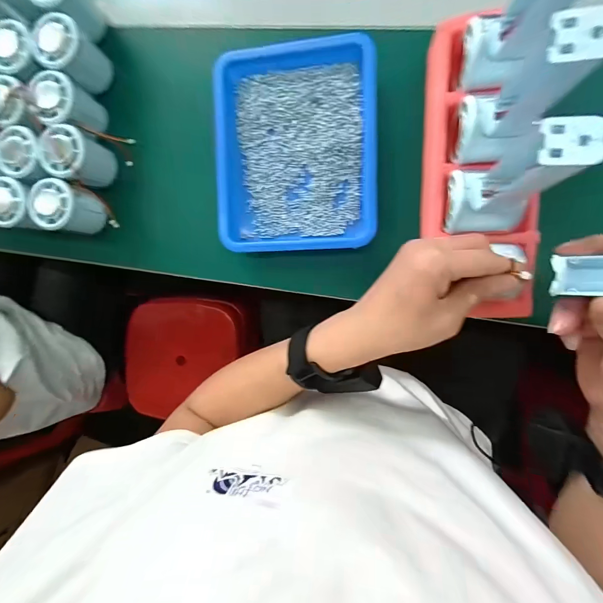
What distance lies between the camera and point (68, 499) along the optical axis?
24.3cm

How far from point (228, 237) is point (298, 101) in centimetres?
17.2

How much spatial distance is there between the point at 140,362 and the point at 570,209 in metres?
0.799

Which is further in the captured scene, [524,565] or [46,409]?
[46,409]

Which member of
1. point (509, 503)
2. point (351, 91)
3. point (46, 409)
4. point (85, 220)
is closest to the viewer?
point (509, 503)

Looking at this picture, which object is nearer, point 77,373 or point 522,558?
point 522,558

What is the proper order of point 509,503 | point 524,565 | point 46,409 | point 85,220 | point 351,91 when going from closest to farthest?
1. point 524,565
2. point 509,503
3. point 351,91
4. point 85,220
5. point 46,409

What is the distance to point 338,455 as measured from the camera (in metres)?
0.249

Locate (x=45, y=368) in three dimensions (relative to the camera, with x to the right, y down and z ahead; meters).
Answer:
(-0.483, 0.126, 0.585)

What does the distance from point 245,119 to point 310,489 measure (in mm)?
376

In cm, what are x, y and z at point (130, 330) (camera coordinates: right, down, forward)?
(-38.8, 6.5, 70.1)

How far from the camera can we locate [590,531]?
27.0cm

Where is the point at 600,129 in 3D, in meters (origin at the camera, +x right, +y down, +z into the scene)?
(0.163, -0.094, 0.169)

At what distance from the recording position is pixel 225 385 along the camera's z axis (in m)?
0.339

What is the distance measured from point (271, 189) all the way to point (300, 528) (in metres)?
0.323

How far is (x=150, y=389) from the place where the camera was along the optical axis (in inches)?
27.50

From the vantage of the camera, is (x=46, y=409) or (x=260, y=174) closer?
(x=260, y=174)

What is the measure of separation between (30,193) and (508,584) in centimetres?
54.5

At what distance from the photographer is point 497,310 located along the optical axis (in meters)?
0.311

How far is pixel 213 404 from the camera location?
33.2cm

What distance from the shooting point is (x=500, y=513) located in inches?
8.83

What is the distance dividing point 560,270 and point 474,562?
0.621 feet

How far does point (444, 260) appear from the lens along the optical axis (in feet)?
0.693
